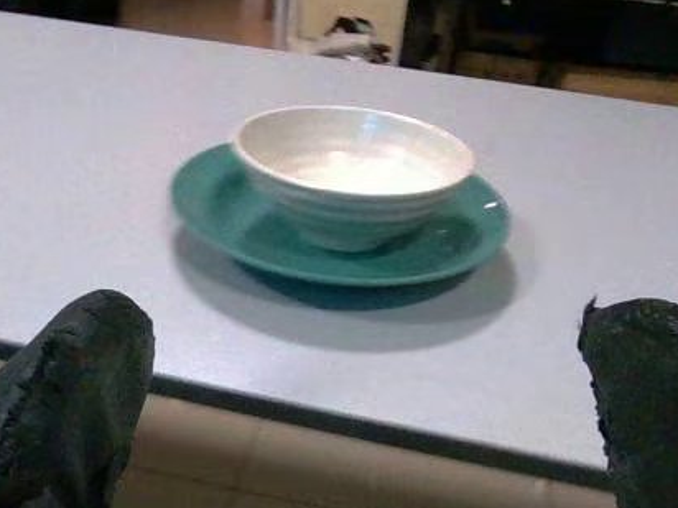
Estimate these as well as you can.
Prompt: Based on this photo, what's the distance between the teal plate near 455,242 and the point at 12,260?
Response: 265 mm

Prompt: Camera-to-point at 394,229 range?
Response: 381 mm

